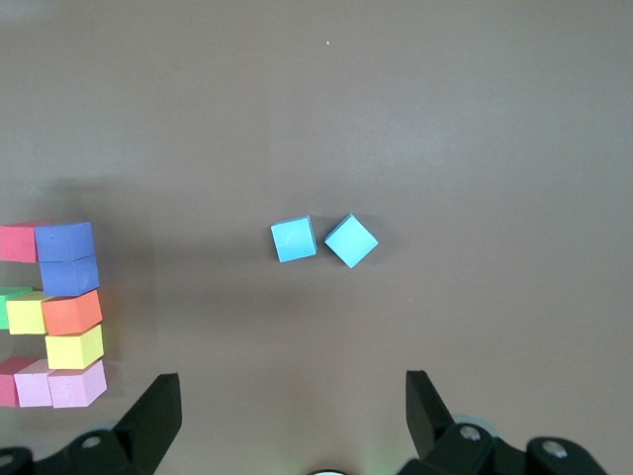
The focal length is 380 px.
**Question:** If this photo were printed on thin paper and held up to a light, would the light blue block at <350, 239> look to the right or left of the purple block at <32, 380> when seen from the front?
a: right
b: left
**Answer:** a

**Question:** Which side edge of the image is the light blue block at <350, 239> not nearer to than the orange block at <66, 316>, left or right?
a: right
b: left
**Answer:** b

